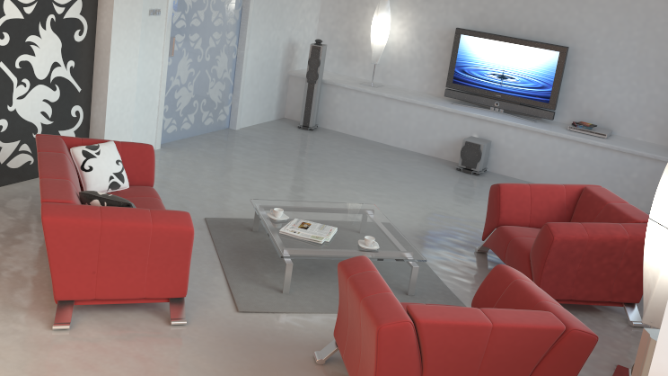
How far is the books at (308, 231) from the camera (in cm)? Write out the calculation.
Opposite edges: (284, 225), (333, 236)
Real size ≈ 38.1 cm
Apparent size = √((333 - 284)² + (236 - 225)²) = 50 px
Focal length ≈ 800 px
Depth = focal length · real size / apparent size = 800 · 38.1 / 50 = 609.6 cm
